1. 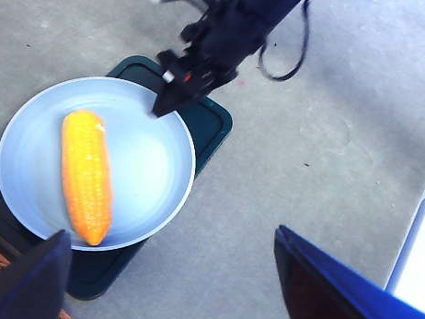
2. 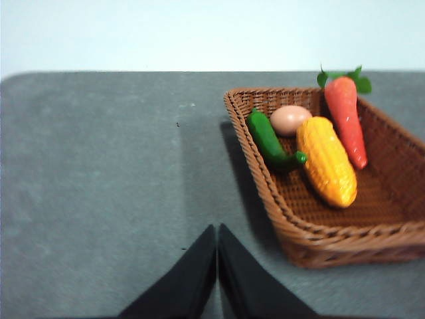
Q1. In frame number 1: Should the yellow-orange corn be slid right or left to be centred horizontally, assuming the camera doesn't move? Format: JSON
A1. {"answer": "right"}

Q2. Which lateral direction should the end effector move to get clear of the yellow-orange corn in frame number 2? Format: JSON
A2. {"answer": "left"}

